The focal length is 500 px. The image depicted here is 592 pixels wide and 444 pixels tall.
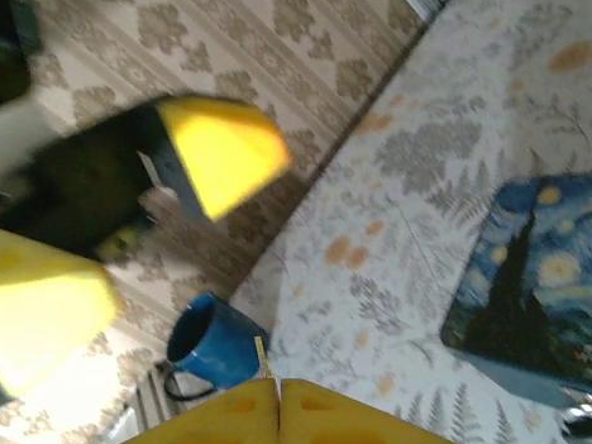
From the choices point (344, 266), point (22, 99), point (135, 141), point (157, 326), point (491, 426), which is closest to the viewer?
point (22, 99)

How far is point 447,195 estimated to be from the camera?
0.500m

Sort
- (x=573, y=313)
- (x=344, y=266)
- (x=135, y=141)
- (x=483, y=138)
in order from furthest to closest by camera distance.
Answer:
(x=344, y=266) > (x=483, y=138) > (x=573, y=313) > (x=135, y=141)

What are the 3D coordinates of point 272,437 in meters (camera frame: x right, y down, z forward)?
(-0.003, 0.030, 0.069)

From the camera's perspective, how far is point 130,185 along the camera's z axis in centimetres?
22.6

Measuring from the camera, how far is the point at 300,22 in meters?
0.736

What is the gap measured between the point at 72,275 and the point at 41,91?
59.6 cm

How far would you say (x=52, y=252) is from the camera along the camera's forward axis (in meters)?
0.127

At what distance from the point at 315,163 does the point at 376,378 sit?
434mm

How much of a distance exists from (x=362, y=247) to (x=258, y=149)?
363 mm

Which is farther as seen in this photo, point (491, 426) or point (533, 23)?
point (533, 23)

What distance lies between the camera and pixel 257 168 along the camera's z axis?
8.20 inches

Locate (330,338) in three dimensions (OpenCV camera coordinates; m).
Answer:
(0.035, 0.117, 0.503)

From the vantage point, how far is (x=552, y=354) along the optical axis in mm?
257

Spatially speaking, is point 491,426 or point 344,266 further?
point 344,266

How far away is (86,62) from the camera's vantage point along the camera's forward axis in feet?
2.065

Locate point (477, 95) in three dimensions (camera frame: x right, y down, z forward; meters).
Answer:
(0.201, -0.141, 0.556)

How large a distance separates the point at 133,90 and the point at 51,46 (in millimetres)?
113

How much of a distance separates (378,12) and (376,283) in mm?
489

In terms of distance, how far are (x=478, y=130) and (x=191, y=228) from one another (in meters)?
0.422

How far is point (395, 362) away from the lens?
427mm

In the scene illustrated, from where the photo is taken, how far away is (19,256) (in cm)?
12.5

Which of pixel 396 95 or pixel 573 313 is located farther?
pixel 396 95
